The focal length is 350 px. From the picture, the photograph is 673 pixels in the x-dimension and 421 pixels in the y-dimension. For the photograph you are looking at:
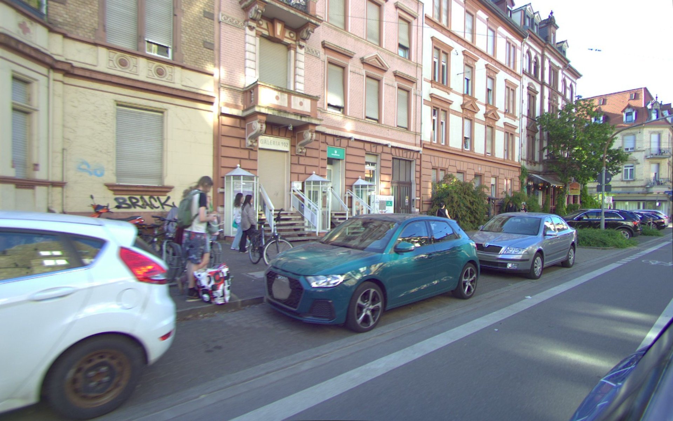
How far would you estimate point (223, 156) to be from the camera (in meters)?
12.1

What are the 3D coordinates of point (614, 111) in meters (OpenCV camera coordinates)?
(39.54, -12.87, 48.73)

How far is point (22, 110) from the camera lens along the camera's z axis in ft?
27.4

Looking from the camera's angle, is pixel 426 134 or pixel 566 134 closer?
pixel 426 134

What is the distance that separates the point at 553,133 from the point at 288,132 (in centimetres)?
2767

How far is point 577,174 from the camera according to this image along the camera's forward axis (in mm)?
32162

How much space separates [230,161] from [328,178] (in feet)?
18.0

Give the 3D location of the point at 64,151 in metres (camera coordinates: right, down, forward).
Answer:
(-7.08, -1.41, 9.20)

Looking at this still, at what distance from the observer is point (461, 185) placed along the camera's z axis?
20.4 meters

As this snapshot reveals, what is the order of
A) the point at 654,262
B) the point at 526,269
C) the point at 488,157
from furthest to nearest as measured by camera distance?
the point at 488,157
the point at 654,262
the point at 526,269

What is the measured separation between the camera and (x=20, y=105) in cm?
810

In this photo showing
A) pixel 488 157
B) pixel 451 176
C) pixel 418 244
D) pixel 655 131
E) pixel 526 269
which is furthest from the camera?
pixel 655 131

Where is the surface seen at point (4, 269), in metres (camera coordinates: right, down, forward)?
(-2.52, 0.47, 2.67)

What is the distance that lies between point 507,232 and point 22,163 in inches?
464

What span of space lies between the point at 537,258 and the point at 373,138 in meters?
10.5

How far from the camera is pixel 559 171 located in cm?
3111

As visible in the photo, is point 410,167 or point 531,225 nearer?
point 531,225

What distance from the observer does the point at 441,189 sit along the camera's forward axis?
20.3 metres

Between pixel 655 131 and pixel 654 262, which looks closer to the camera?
pixel 654 262

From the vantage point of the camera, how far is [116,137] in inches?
403

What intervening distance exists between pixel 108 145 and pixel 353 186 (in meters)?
9.69

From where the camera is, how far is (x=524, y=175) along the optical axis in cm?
2897

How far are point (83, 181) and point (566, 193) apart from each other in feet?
112
